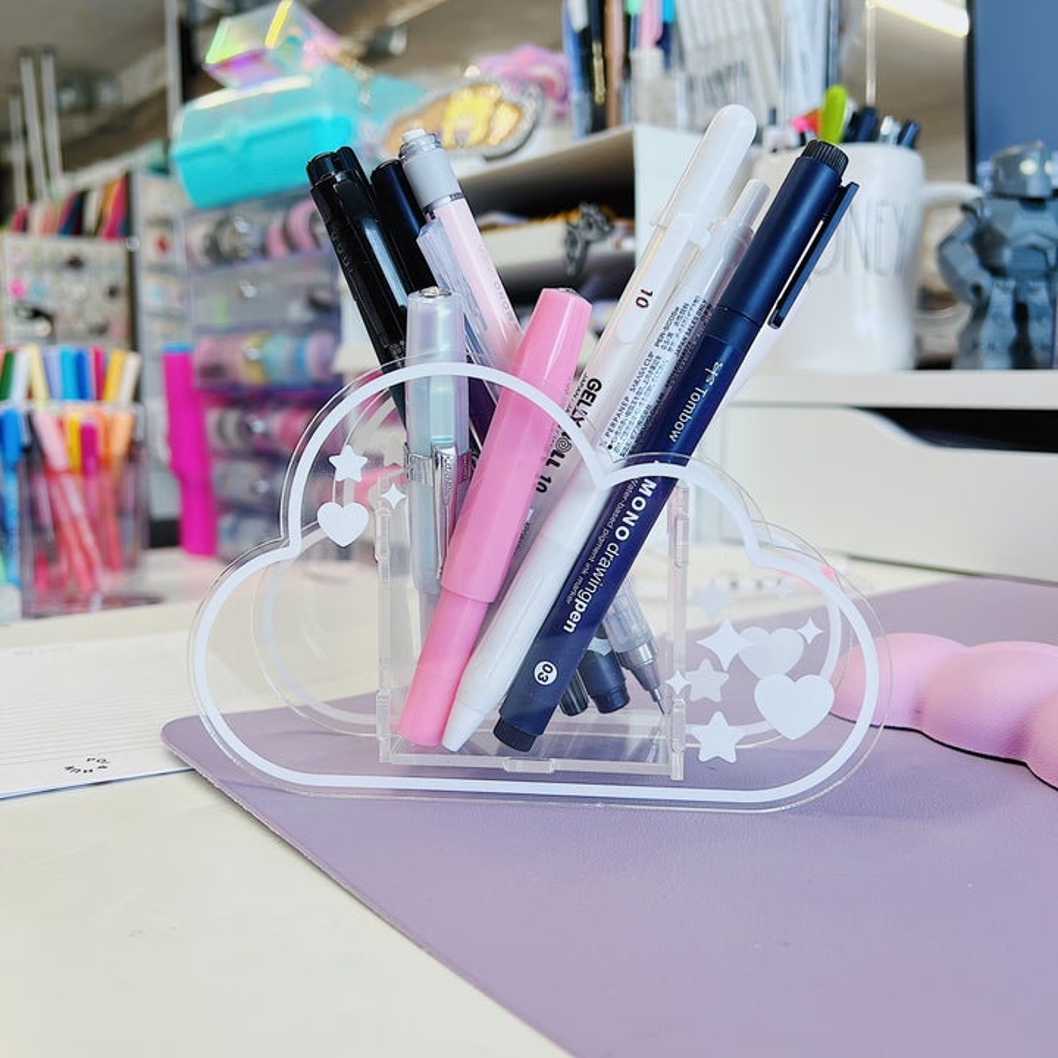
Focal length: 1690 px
- Before I go further, how long is the navy blue drawing pen at (679, 426)?
- ~13.1 centimeters.
- For a 2 centimeters opening, is the navy blue drawing pen at (679, 426) narrow enough? (Y/N)
- Y.
- How much distance separates the camera from the navy blue drawing pen at (679, 426)?
- ~32.8 centimeters.
